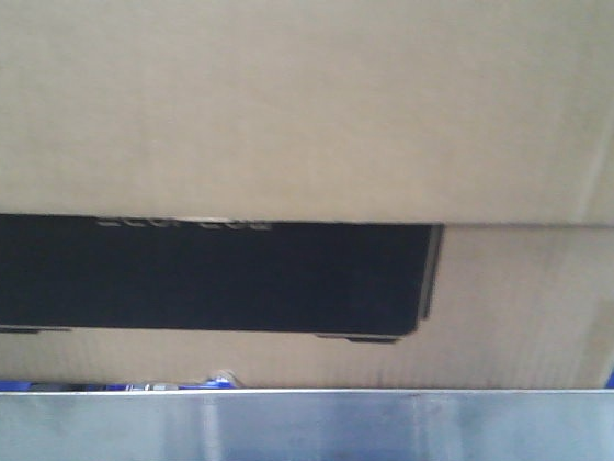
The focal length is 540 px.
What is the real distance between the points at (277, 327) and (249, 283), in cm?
3.1
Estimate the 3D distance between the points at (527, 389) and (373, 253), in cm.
12.9
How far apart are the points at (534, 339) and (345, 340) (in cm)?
10.2
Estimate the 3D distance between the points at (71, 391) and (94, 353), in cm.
3.1
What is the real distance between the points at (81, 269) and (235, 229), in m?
0.084
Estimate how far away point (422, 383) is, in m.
0.312
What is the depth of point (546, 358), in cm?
30.0
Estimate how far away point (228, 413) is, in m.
0.321
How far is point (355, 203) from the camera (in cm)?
24.0
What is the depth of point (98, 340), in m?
0.301
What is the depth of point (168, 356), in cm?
30.5
